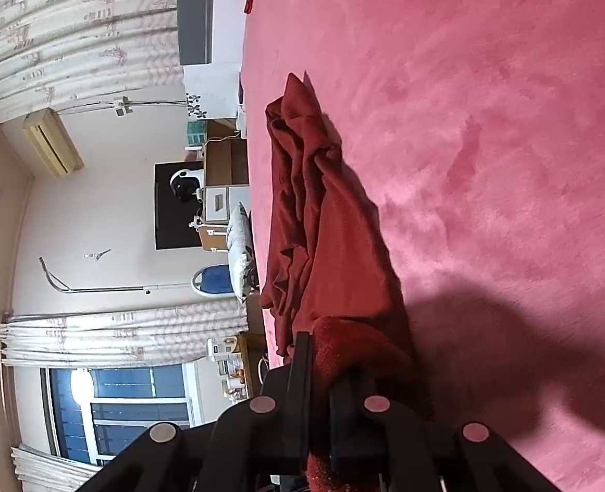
Query: Which of the spot at <294, 456> and the spot at <261, 112> is the camera farther from?
Result: The spot at <261, 112>
Query: Which of the spot at <529, 395> and the spot at <216, 214> is the camera farther from?
Result: The spot at <216, 214>
Query: Which of the spot at <342, 19> and the spot at <140, 443> is the camera farther from?
Result: The spot at <342, 19>
Query: the depth at the spot at <48, 196>? In centimetres, please.
Result: Approximately 237.8 cm
